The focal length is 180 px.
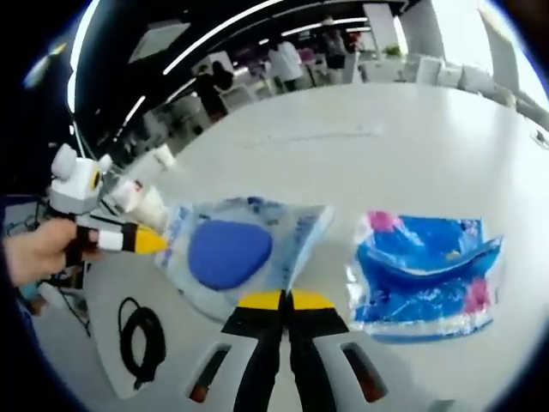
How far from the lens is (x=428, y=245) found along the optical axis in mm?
114

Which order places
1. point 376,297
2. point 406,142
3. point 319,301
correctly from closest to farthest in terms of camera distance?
point 319,301
point 376,297
point 406,142

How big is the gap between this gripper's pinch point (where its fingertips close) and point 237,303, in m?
0.057

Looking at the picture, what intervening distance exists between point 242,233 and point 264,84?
355.0 centimetres

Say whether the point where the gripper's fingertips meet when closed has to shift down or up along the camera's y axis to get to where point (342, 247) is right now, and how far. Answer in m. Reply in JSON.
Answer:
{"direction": "up", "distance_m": 0.021}

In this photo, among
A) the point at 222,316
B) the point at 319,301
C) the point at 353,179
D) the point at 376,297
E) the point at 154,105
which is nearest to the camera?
the point at 319,301

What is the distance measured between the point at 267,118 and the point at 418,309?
598 mm

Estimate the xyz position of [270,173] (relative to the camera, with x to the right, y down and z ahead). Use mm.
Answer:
(-20, -56, 281)

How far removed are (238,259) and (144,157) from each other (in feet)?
6.822

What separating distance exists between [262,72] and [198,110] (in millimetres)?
1814

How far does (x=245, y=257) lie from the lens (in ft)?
0.527

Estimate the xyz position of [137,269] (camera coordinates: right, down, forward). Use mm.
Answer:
(-252, 105, 227)

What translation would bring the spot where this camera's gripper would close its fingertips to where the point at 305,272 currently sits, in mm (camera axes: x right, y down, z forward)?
(8, 0, 23)

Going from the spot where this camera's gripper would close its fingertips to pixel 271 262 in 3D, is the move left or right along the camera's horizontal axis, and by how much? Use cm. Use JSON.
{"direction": "left", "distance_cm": 2.1}

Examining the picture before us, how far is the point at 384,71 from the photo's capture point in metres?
1.864

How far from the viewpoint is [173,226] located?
8.74 inches

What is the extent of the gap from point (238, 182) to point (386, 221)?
233mm

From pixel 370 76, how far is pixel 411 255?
3.019 meters

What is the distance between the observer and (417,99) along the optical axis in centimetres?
35.9

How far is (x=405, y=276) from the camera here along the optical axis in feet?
0.312

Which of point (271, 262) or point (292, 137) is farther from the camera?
point (292, 137)

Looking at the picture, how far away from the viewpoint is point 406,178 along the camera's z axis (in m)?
0.184

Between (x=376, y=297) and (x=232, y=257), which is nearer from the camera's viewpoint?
(x=376, y=297)

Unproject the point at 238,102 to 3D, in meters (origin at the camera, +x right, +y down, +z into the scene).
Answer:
(-0.660, -1.592, 2.314)

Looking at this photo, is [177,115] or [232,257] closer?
[232,257]

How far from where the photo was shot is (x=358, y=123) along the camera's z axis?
32.2 centimetres

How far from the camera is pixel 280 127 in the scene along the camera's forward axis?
17.02 inches
